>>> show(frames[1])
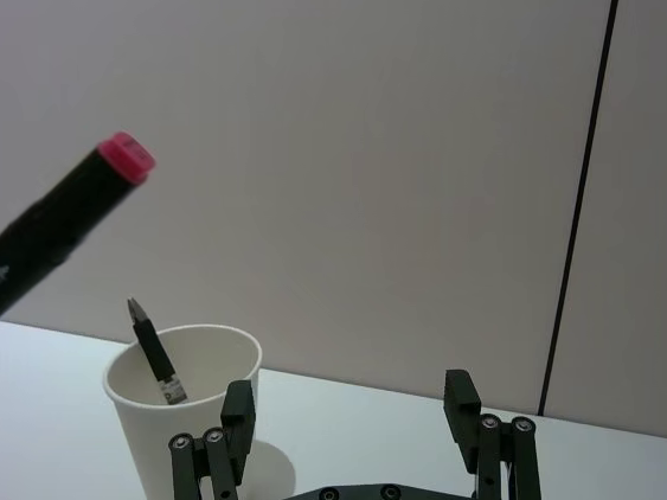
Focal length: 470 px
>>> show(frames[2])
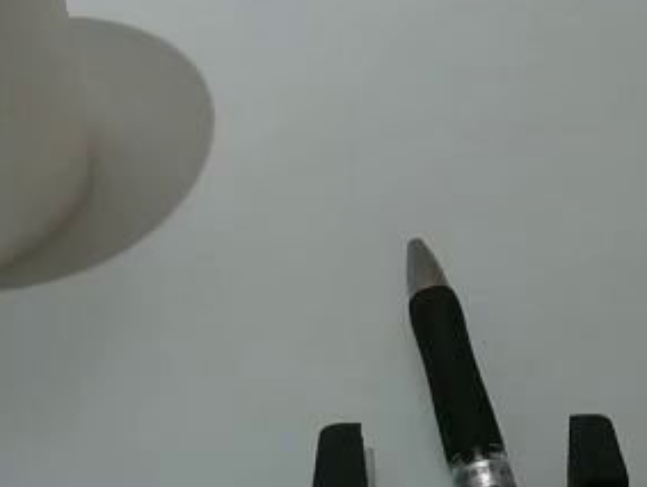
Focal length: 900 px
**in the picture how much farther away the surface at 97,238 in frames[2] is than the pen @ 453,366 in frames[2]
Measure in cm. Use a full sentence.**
Seen from the camera, the surface at 97,238 in frames[2] lies further off than the pen @ 453,366 in frames[2] by about 4.8 centimeters.

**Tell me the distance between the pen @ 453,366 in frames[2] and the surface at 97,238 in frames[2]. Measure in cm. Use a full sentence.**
The direct distance between the pen @ 453,366 in frames[2] and the surface at 97,238 in frames[2] works out to 10.6 centimeters.

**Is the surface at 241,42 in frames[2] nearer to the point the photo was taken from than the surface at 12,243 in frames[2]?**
no

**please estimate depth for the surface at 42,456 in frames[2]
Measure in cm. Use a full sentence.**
The surface at 42,456 in frames[2] appears at a camera distance of 22.2 centimeters.

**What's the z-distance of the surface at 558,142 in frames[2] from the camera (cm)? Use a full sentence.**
The depth of the surface at 558,142 in frames[2] is 26.2 centimeters.

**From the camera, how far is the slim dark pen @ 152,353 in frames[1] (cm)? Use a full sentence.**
The range from the camera to the slim dark pen @ 152,353 in frames[1] is 29.7 centimeters.

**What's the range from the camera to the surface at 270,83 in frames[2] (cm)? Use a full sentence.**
Along the camera's viewing axis, the surface at 270,83 in frames[2] is 27.8 centimeters out.

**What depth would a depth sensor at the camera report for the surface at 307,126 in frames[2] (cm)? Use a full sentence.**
The camera sees the surface at 307,126 in frames[2] at a depth of 26.8 centimeters.

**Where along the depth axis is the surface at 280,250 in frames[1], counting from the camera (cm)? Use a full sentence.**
The range from the camera to the surface at 280,250 in frames[1] is 42.5 centimeters.

